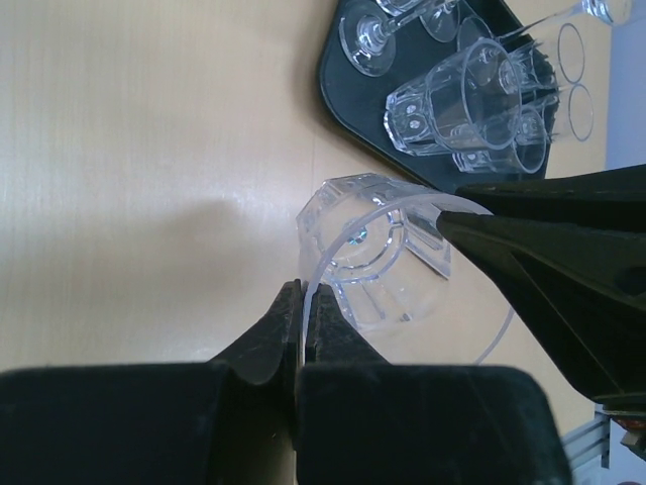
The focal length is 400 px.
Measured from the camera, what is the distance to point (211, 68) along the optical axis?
0.866 feet

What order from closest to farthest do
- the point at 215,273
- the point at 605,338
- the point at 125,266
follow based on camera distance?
the point at 605,338
the point at 125,266
the point at 215,273

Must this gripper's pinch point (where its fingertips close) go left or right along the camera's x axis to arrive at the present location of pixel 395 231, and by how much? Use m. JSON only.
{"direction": "right", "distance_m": 0.042}

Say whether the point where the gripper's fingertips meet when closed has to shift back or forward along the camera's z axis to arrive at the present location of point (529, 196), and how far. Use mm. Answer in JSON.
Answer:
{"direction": "back", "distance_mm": 29}

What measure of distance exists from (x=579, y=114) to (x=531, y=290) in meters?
0.618

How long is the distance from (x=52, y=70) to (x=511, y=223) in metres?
0.242

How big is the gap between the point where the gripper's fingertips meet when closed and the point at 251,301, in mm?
146

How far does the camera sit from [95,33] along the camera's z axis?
0.733ft

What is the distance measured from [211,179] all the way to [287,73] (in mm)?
104

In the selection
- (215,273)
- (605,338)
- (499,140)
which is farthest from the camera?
(499,140)

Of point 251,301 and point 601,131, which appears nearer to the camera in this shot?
point 251,301

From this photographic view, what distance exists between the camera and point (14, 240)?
204mm

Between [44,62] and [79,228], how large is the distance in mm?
90

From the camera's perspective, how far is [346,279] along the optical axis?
20.7 cm

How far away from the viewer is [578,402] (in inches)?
24.60

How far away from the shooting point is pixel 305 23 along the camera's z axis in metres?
0.307

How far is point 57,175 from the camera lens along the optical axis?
0.703 feet

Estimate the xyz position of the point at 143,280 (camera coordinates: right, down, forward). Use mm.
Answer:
(-112, 20, 242)

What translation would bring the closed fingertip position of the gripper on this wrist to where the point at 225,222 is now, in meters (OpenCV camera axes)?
(-0.063, -0.034, 0.123)

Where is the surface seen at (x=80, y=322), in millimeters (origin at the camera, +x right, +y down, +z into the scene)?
(-140, 42, 222)

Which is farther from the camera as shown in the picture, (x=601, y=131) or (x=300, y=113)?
(x=601, y=131)

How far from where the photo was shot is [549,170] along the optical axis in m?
0.552

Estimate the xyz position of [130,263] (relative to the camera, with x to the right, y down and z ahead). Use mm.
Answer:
(-118, 9, 238)

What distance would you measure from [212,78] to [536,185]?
0.223m

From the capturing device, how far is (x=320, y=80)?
290mm

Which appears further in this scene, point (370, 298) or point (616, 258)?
point (370, 298)

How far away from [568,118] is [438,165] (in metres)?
0.305
